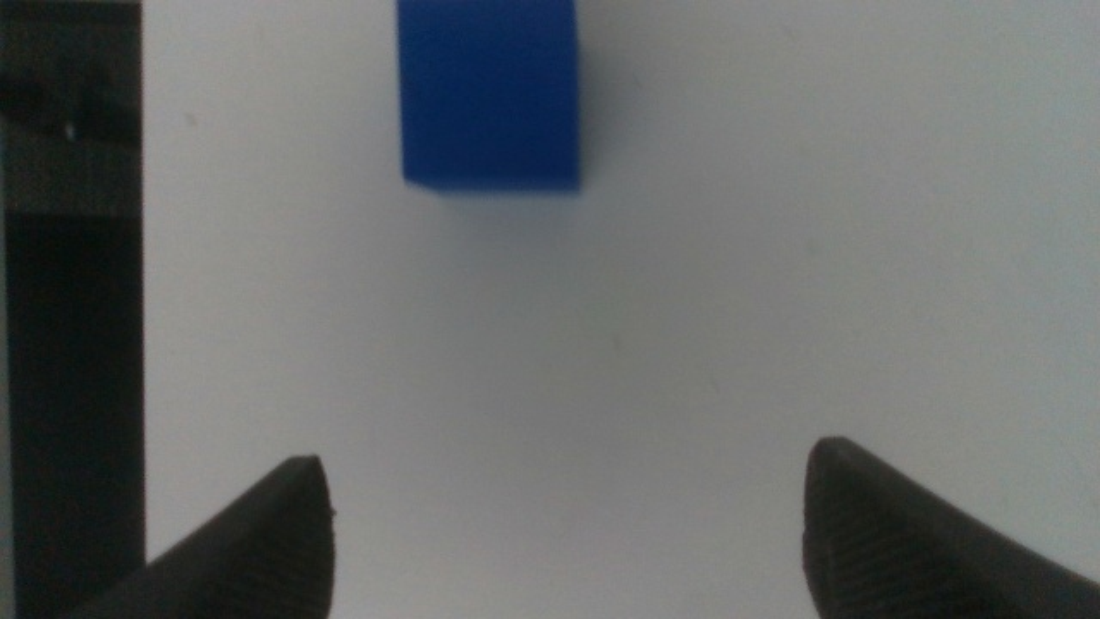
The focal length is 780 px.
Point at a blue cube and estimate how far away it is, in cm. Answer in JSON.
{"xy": [487, 54], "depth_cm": 20.7}
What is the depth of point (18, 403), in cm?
32.7
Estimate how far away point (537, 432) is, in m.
0.267
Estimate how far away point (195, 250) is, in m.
0.268
